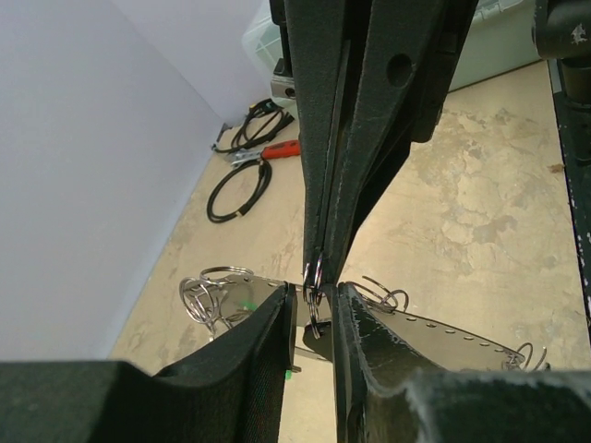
Is the point at (x=0, y=79) at less than 110 centimetres from the camera? Answer yes or no.
Yes

Is the point at (x=338, y=253) at less than 20 centimetres from the camera? Answer yes or no.
Yes

Is the point at (x=496, y=64) at less than 120 centimetres from the camera? Answer yes or no.
Yes

Is the point at (x=293, y=298) at less than 8 centimetres from the camera? Answer yes or no.
No

Is the point at (x=140, y=82) at less than 47 centimetres from the camera? Answer yes or no.
No

Is the point at (x=102, y=285) at less than 42 centimetres from the camera? Answer yes or no.
No

